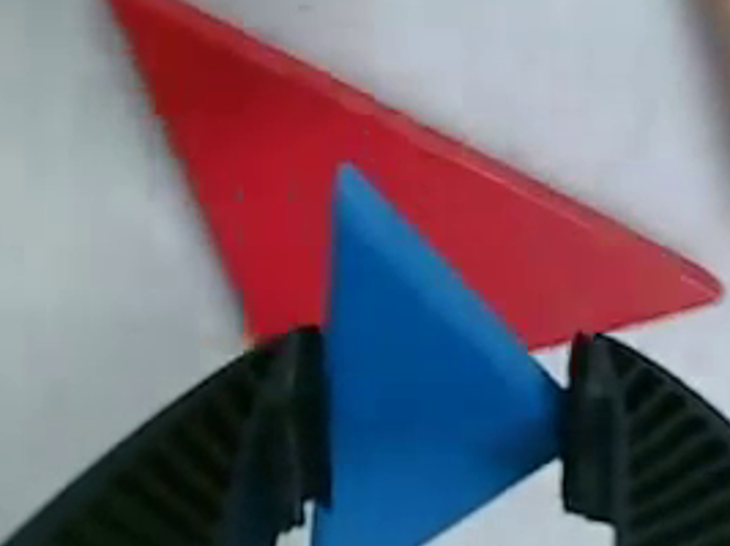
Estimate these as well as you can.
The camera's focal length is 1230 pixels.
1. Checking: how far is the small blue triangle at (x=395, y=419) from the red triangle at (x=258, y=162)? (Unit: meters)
0.055 m
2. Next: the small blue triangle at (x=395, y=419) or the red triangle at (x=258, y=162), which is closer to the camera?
the small blue triangle
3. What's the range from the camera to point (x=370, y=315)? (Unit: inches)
4.8 in
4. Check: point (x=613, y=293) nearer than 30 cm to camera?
yes
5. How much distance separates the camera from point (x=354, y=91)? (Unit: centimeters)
16.6 cm
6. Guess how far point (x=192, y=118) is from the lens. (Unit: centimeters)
16.7 cm
